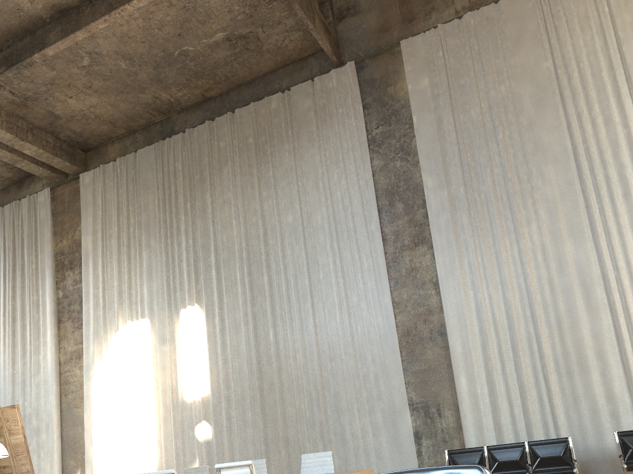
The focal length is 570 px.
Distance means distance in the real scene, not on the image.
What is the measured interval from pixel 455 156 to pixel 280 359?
506 centimetres

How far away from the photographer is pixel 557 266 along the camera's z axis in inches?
370

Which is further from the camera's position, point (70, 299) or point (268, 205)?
point (70, 299)

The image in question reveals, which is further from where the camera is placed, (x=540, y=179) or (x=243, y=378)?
(x=243, y=378)

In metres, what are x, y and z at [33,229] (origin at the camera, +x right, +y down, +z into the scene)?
(-7.52, -0.20, 15.33)

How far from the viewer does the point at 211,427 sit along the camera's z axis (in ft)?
37.4

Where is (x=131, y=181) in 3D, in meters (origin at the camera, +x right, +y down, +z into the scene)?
(-4.48, -1.34, 14.19)

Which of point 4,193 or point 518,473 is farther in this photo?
point 4,193

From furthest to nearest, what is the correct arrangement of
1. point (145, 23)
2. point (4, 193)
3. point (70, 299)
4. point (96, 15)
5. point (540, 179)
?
1. point (4, 193)
2. point (70, 299)
3. point (145, 23)
4. point (96, 15)
5. point (540, 179)

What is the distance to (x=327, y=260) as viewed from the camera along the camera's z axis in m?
11.3

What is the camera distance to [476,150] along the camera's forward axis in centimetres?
1062

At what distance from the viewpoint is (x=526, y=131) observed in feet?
33.8

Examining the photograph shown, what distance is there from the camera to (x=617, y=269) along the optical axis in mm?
8984

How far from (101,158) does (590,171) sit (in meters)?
11.5

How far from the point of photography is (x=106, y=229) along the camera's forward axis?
14162mm

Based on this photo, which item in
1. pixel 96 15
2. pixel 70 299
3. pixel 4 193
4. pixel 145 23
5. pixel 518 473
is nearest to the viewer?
pixel 518 473

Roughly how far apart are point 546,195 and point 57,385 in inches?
461

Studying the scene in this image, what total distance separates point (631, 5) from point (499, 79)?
227 cm

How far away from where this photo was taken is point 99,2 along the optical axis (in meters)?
10.8

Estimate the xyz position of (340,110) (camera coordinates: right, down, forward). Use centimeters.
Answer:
(48, -254, 1212)

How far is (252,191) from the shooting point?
12.5 meters

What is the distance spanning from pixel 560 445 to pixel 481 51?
710 centimetres

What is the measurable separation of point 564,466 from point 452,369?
8.29 feet
